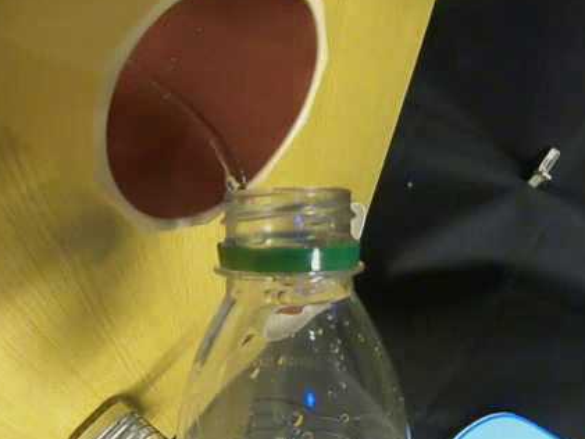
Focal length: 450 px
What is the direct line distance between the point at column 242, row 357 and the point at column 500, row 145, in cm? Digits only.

98.3

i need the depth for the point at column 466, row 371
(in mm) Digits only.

641

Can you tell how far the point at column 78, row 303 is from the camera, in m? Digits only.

0.276

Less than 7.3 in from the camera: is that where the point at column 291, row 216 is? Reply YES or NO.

YES

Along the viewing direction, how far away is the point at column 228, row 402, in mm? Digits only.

91

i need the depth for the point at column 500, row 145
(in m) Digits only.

0.927

